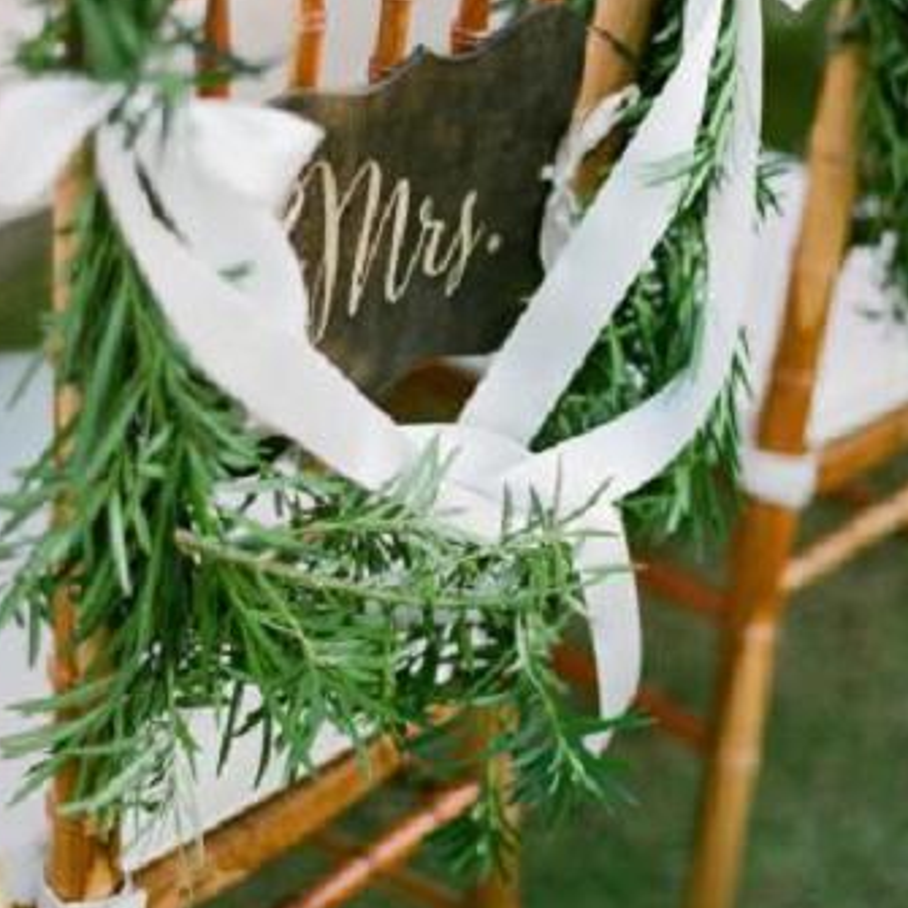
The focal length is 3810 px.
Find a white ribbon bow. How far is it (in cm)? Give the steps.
Pixel: (489, 454)
Opposite edges: (1, 201), (749, 266)
Size in pixels = √((749 − 1)² + (266 − 201)²) = 751 px
Real size ≈ 39.9 cm
Depth = focal length × real size / size in pixels = 3810 × 39.9 / 751 = 202.4 cm
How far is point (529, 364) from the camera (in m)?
2.090
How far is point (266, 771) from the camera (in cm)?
216.1
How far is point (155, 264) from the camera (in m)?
1.803
